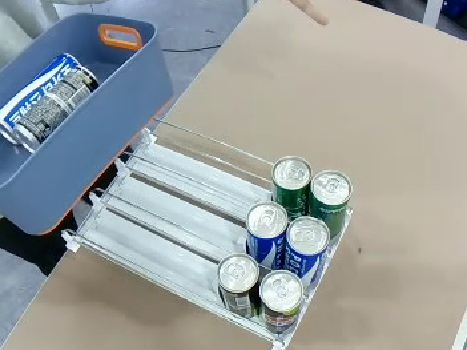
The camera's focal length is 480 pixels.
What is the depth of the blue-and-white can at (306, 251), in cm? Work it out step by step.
Actual size ≈ 4.9 cm
Edge pixels: (286, 246), (325, 256)
Size in the image = √((325 − 286)² + (256 − 246)²) = 40 px
Distance from the camera = focal length × actual size ÷ size in the image = 480 × 4.9 ÷ 40 = 58.8 cm
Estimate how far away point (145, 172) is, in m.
0.787
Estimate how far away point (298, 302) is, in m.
0.550
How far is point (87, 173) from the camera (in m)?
0.555
